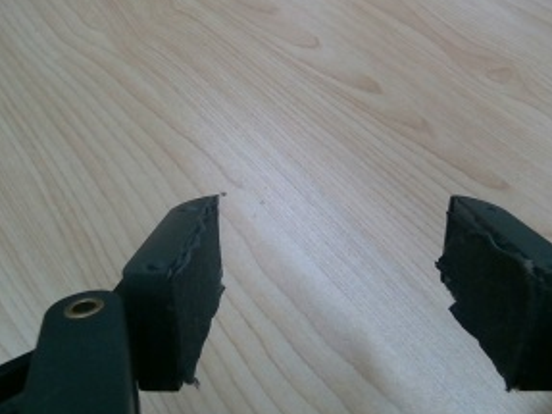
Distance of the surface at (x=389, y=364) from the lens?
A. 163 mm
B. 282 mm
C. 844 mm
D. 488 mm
A
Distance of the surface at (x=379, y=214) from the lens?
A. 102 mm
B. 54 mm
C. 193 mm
C
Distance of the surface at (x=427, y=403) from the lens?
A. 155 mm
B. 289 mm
A
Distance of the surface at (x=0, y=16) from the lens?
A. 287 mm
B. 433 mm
A
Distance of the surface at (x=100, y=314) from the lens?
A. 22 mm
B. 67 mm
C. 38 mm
B
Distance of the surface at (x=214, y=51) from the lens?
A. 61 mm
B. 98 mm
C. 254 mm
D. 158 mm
C
